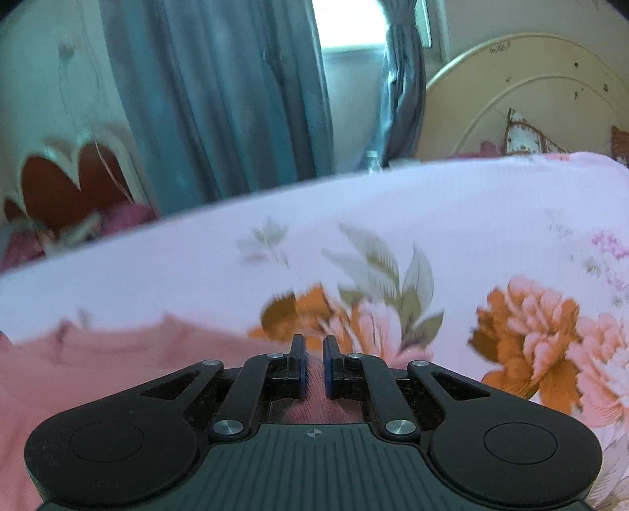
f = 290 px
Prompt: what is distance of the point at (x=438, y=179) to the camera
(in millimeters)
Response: Approx. 328 mm

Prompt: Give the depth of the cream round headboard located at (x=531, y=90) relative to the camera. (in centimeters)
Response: Approx. 82.3 cm

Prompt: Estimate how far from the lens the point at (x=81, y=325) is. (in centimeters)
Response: Approx. 24.8 cm

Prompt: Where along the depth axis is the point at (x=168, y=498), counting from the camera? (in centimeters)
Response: Approx. 3.5 cm

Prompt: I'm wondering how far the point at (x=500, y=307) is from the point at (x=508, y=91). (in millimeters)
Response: Approx. 1263 mm

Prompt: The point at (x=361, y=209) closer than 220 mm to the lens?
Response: No

